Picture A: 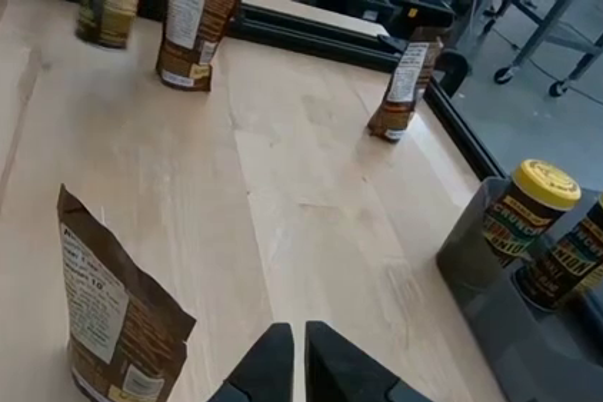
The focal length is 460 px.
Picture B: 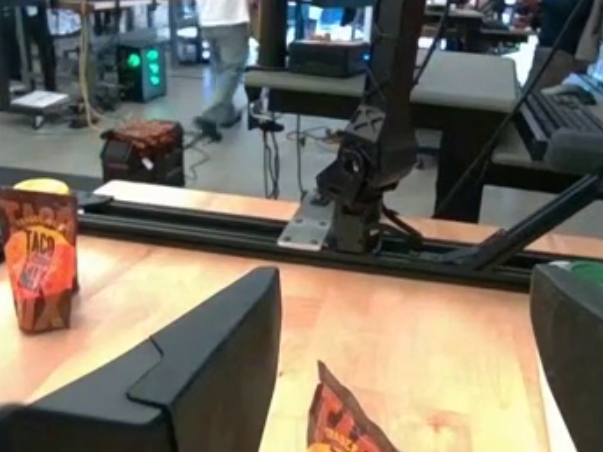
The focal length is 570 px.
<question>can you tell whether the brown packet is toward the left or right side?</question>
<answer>left</answer>
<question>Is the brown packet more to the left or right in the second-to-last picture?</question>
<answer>left</answer>
